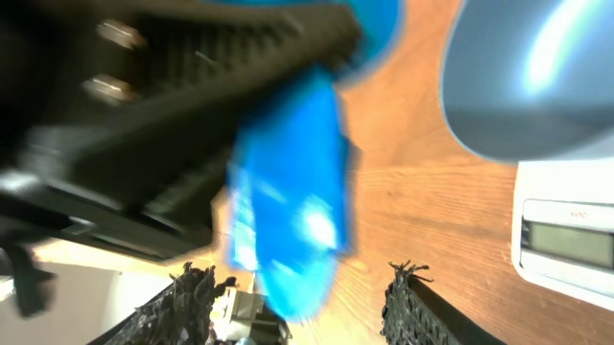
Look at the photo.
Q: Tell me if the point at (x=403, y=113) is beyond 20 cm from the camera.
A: yes
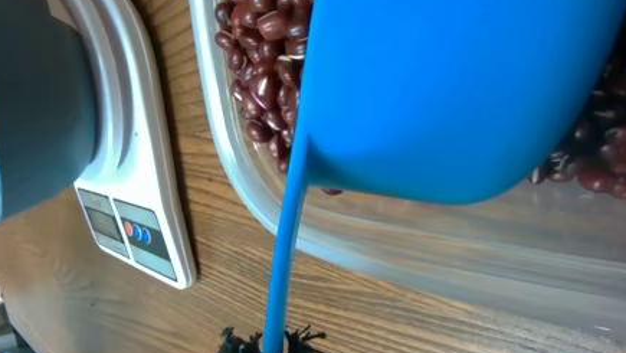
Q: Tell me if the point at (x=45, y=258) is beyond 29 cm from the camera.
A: yes
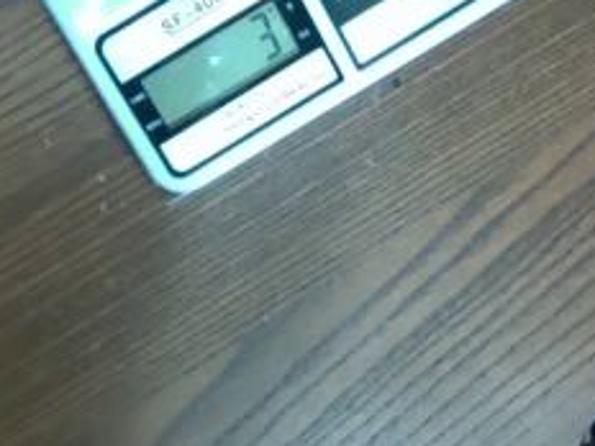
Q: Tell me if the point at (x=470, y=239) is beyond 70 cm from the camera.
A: no
